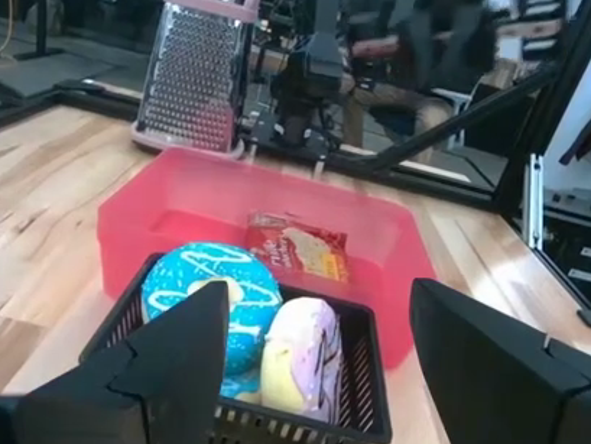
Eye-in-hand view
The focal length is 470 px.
(1) Give the depth of point (425, 81) relative to the camera.
A. 25.3 cm B. 16.2 cm C. 61.8 cm D. 39.6 cm
Solution: D
(2) Has point (55, 22) got more than 700 cm of space between it and the camera?
A. No B. Yes
Solution: A
(3) Report the depth value at point (532, 167).
A. 42.3 cm B. 72.7 cm
Solution: B
